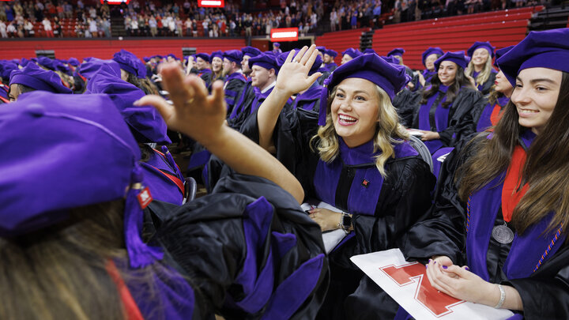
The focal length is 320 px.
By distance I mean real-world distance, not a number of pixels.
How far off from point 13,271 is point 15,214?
0.42 feet

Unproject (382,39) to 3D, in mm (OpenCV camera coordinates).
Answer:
(5150, -6380, 16625)

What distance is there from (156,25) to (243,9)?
906cm

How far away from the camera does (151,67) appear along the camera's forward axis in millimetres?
13242

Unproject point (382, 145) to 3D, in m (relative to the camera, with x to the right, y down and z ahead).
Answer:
(0.61, -0.09, 1.96)

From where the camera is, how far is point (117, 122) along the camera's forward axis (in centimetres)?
66

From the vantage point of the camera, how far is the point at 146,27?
65.1ft

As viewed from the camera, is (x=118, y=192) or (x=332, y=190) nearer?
(x=118, y=192)

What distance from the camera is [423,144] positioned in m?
2.14

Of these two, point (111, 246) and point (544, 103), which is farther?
point (544, 103)

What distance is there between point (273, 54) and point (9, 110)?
5291 mm

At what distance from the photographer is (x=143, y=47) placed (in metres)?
19.5

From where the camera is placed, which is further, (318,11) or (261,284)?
(318,11)

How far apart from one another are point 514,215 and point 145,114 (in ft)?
6.08

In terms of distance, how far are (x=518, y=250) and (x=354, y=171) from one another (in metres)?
0.91

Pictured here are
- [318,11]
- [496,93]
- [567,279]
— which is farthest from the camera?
[318,11]

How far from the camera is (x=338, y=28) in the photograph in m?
21.0

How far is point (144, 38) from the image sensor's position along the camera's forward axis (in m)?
19.5

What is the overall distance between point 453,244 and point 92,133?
1.72 meters

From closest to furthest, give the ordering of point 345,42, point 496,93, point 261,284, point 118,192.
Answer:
point 118,192 < point 261,284 < point 496,93 < point 345,42

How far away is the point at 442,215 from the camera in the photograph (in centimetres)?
185

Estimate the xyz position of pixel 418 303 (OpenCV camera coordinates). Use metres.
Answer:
(0.53, 0.56, 1.24)

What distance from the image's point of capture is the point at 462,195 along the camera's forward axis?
1705 mm
